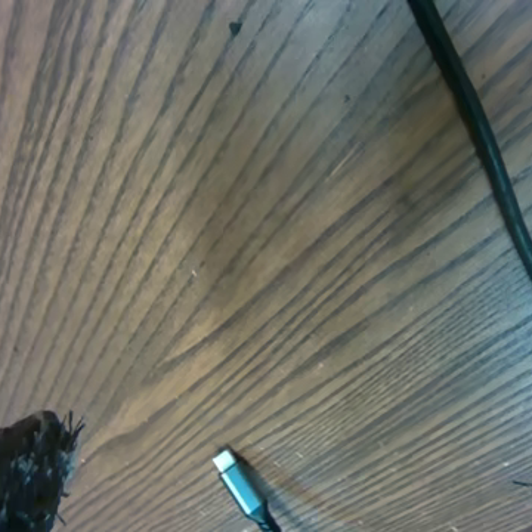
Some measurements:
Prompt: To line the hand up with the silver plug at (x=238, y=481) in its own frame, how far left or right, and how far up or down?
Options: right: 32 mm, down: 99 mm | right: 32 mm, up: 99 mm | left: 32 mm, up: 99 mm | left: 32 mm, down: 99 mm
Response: left: 32 mm, down: 99 mm

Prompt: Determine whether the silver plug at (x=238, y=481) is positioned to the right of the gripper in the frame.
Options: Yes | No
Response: No

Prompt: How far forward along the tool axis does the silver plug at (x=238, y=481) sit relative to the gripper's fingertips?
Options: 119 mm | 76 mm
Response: 76 mm

